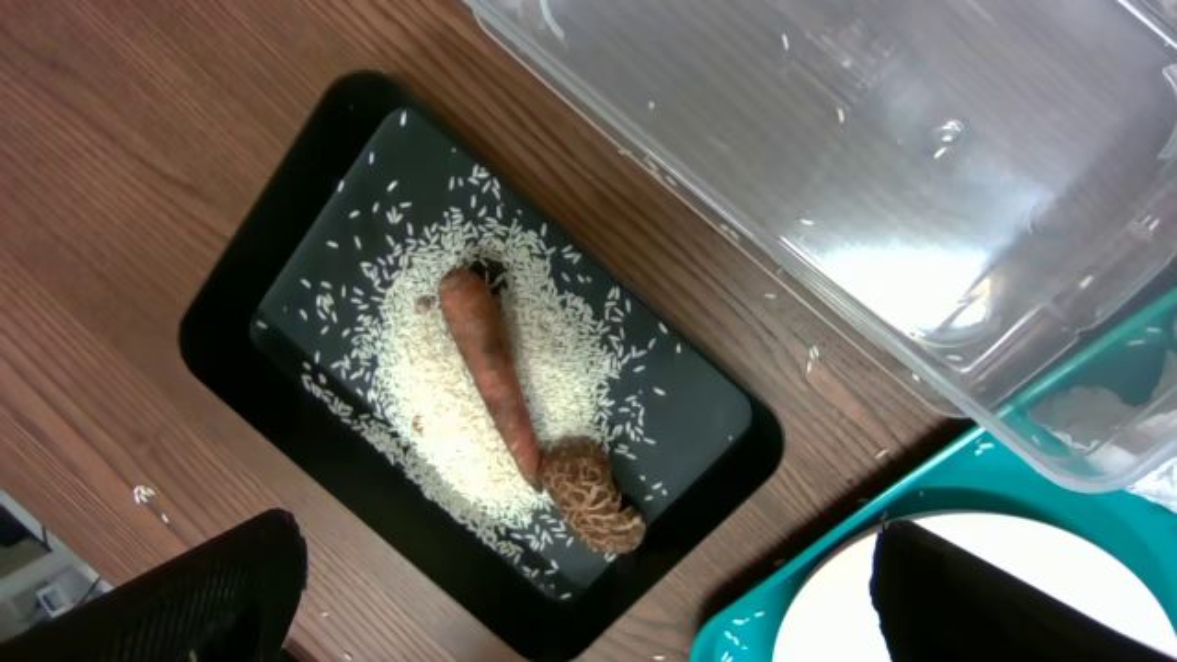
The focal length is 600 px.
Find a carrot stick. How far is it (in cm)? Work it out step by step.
Location: (471, 313)
Edges: (454, 271), (538, 473)
Apparent size = sqrt((538 - 454)**2 + (473 - 271)**2) = 219 px
Actual size ~ 11.4 cm
Depth = focal length * actual size / apparent size = 600 * 11.4 / 219 = 31.2 cm
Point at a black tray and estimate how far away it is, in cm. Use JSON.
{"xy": [251, 342], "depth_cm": 34.6}
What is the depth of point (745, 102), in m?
0.279
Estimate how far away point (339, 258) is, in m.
0.326
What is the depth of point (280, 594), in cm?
8.9
